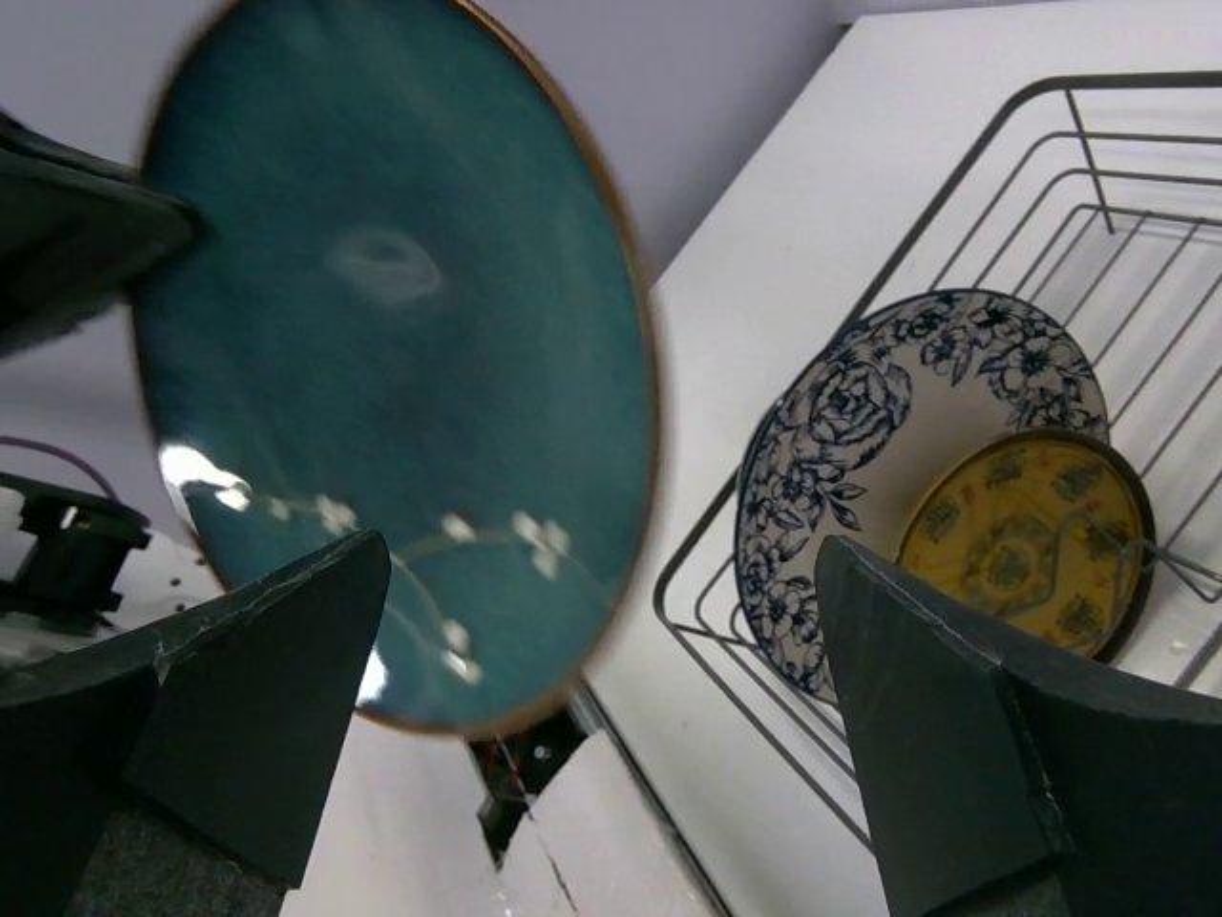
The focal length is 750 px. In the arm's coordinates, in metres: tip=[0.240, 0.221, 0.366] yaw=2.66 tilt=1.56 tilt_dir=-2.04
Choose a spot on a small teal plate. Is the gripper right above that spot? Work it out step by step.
Small teal plate: at (401, 342)
Spot straight below the gripper: (1089, 848)
Offset right in the picture ≈ -0.058 m
Offset up in the picture ≈ 0.081 m
Picture right, in the arm's axes = (cos(yaw), sin(yaw)) = (cos(2.66), sin(2.66)) = (-0.886, 0.463)
Picture up, in the arm's axes = (-sin(yaw), cos(yaw)) = (-0.463, -0.886)
Move = offset right × picture right + offset up × picture up = -0.058 × (-0.886, 0.463) + 0.081 × (-0.463, -0.886) = (0.014, -0.099) m
New position = tip + move = (0.240, 0.221) + (0.014, -0.099) = (0.254, 0.122) m
Length of the move = √(0.014² + (-0.099)²) = 0.100 m
Lined up (within 0.02 m)? 0.100 ≥ 0.02, so no
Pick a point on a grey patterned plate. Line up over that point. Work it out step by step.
Grey patterned plate: at (948, 371)
Spot straight below the gripper: (1089, 848)
Offset right in the picture ≈ 0.040 m, after correcting for the viewing angle (in raw pixels, the point is left of the landing spot)
Offset up in the picture ≈ 0.179 m
Picture right, in the arm's axes = (cos(yaw), sin(yaw)) = (cos(2.66), sin(2.66)) = (-0.886, 0.463)
Picture up, in the arm's axes = (-sin(yaw), cos(yaw)) = (-0.463, -0.886)
Move = offset right × picture right + offset up × picture up = 0.040 × (-0.886, 0.463) + 0.179 × (-0.463, -0.886) = (-0.118, -0.140) m
New position = tip + move = (0.240, 0.221) + (-0.118, -0.140) = (0.122, 0.081) m
Length of the move = √((-0.118)² + (-0.140)²) = 0.183 m
Lined up already (within 0.02 m)? 0.183 ≥ 0.02, so no
